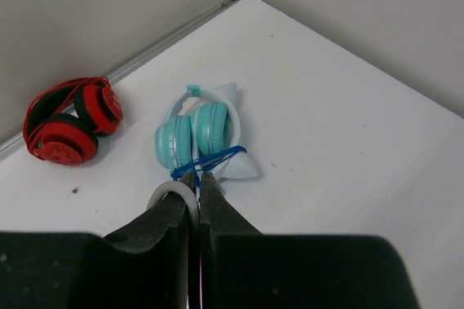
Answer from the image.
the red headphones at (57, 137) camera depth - 18.5 inches
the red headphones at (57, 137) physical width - 6.4 inches
